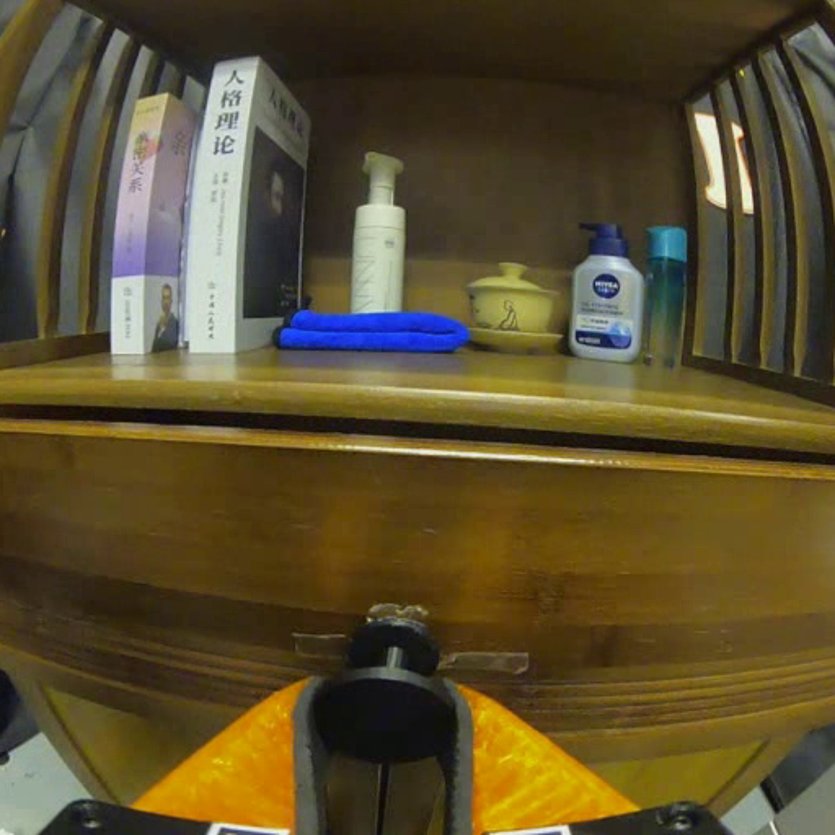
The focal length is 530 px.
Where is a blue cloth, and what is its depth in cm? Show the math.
Pixel: (320, 331)
Edges: (281, 329), (467, 332)
Size in the image = sqrt((467 - 281)^2 + (332 - 329)^2) = 186 px
Actual size: about 13.4 cm
Depth = focal length * actual size / size in the image = 530 * 13.4 / 186 = 38.2 cm
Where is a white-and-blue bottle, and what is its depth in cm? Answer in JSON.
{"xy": [610, 279], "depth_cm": 39.1}
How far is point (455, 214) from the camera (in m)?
0.475
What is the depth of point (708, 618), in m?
0.148
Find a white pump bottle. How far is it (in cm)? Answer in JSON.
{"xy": [377, 217], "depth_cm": 39.2}
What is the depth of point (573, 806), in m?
0.074
